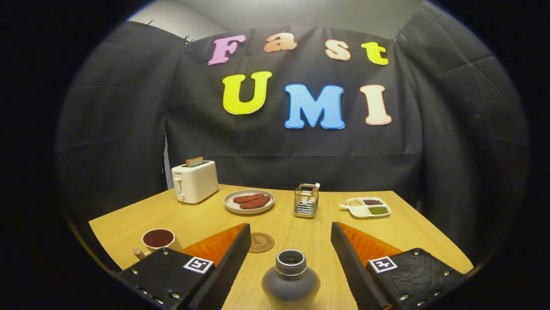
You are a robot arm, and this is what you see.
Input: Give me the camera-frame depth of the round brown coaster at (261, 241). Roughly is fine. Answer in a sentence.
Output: The depth of the round brown coaster at (261, 241) is 37 cm.
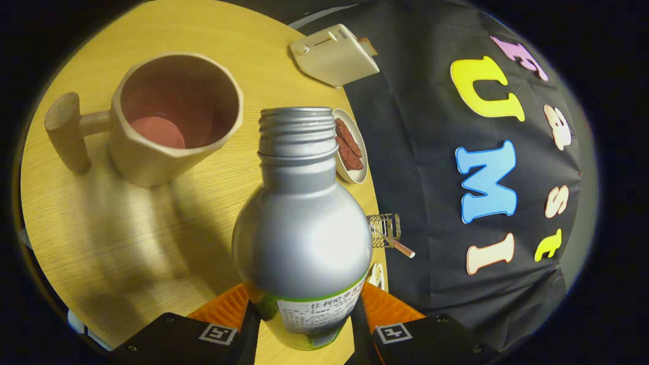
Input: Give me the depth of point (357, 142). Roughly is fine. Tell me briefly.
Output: The depth of point (357, 142) is 61 cm.
